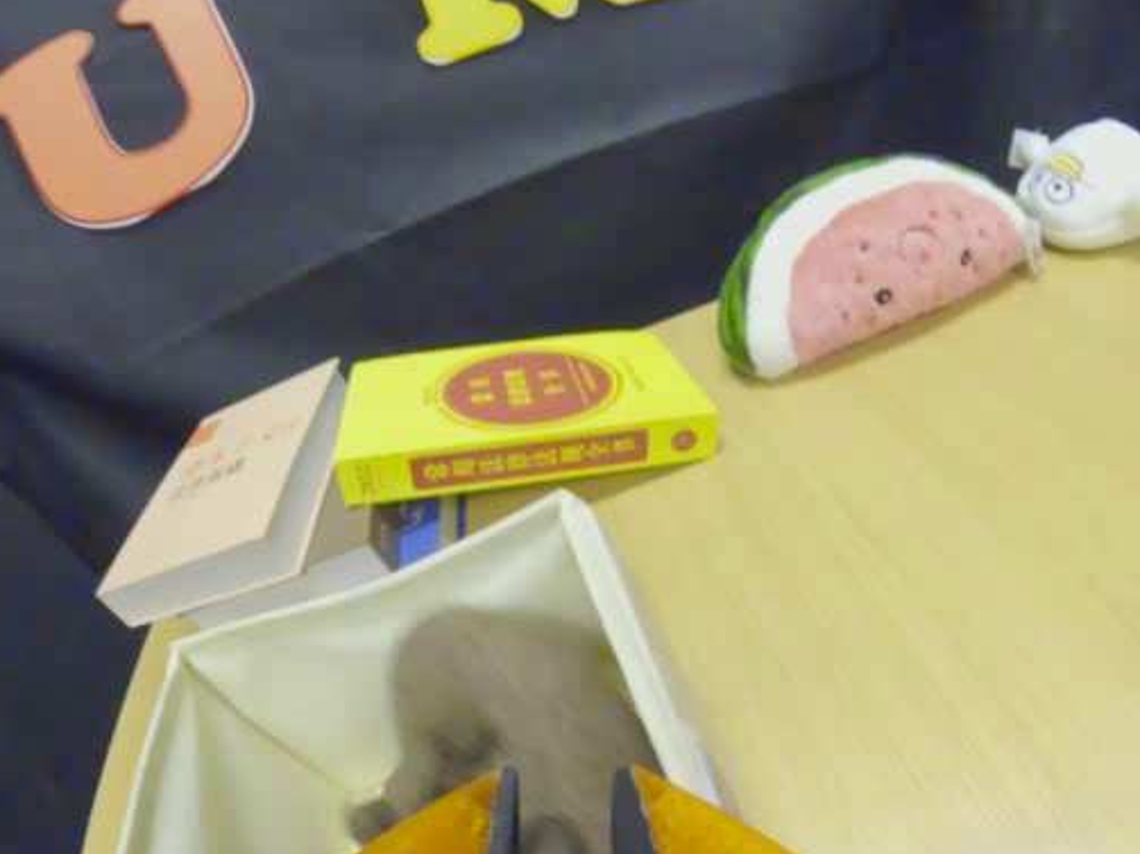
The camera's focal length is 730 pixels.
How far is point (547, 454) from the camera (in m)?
0.49
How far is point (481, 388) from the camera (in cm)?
53.1
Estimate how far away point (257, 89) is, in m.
0.63
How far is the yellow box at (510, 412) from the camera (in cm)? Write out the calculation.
Actual span: about 26.0 cm
Edges: (337, 435), (699, 389)
Span in pixels = sqrt((699 - 337)^2 + (435 - 389)^2) = 365 px
Distance = focal length * actual span / span in pixels = 730 * 26.0 / 365 = 52.0 cm
